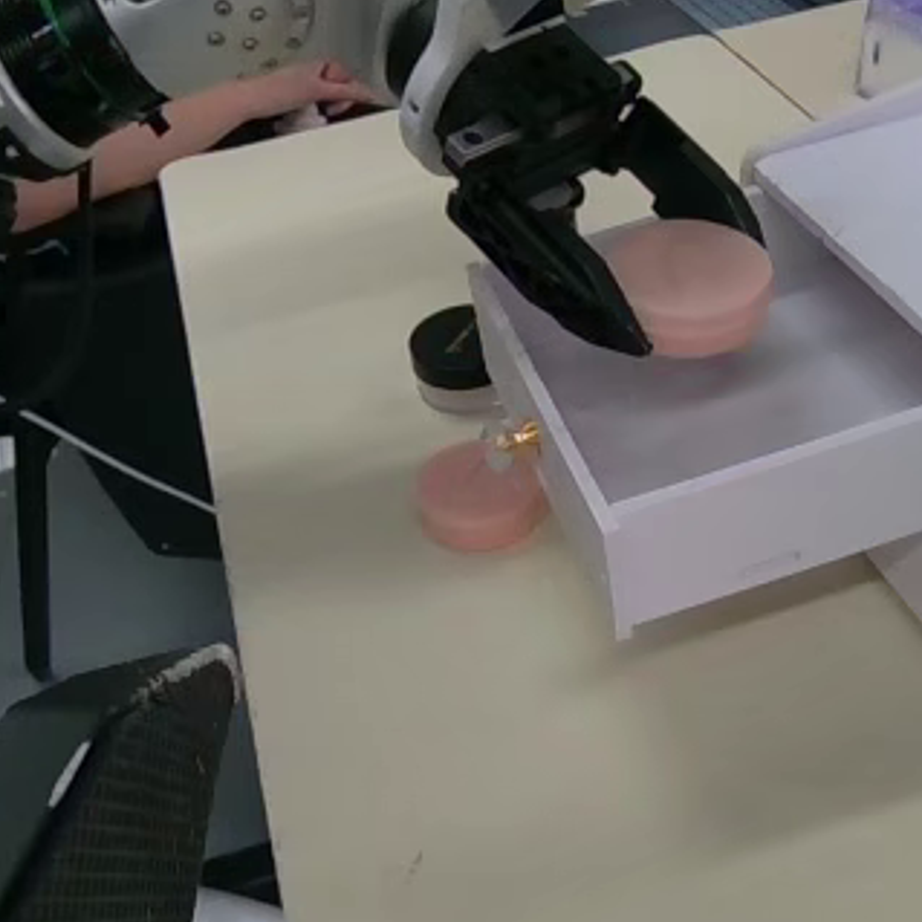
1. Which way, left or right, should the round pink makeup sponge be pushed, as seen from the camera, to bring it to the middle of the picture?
Left.
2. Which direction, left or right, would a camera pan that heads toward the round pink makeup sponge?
Right.
